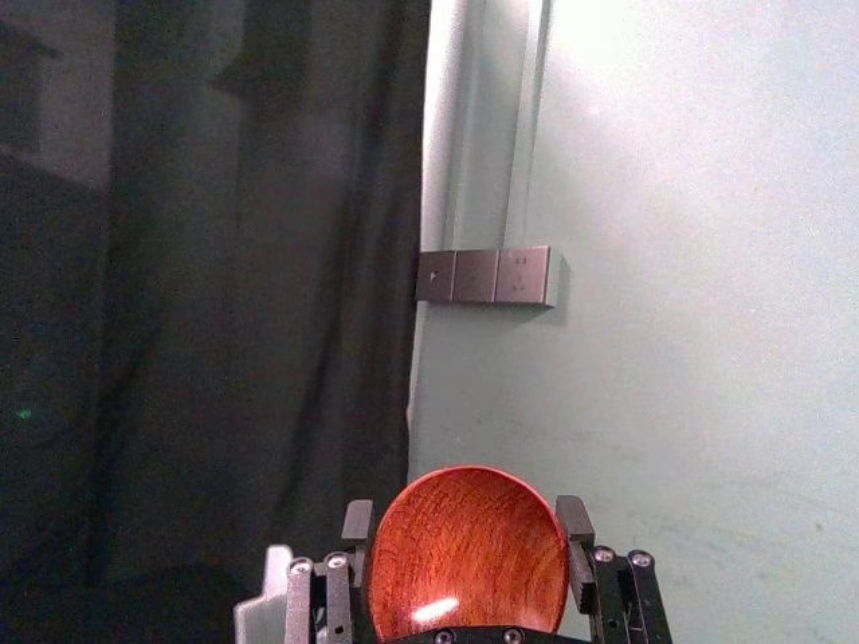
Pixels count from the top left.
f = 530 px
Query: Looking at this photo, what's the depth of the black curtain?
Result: It's about 798 mm away.
